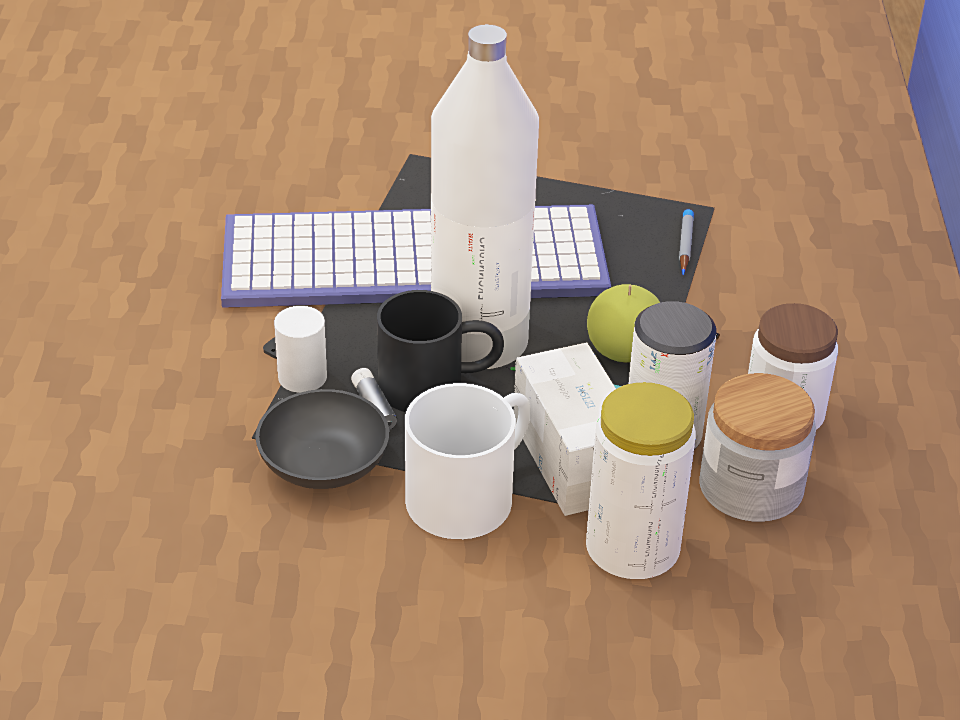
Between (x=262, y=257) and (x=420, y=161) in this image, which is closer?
(x=262, y=257)

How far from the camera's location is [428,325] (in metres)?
1.556

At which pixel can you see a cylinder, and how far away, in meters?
(300, 348), 1.516 meters

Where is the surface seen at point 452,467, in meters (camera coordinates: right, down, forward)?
(-0.021, 0.082, 1.369)

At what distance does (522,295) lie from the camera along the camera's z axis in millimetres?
1547

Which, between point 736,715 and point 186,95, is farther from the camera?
point 186,95

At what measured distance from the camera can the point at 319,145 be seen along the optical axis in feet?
6.050

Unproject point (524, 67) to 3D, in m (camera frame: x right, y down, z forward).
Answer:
(0.049, -0.322, 1.969)

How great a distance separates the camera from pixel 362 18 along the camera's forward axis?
6.702ft

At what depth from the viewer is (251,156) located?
1826 mm

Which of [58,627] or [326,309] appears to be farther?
[326,309]

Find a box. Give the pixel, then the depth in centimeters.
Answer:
(563,418), 142.4 centimeters

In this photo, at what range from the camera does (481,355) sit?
1.567 meters

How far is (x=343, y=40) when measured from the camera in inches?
78.93

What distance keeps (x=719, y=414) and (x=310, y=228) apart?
49.0 centimetres

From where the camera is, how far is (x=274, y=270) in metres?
1.652

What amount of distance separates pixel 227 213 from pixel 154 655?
558mm

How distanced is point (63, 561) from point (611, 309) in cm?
50.8

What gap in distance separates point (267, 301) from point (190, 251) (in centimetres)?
11.8
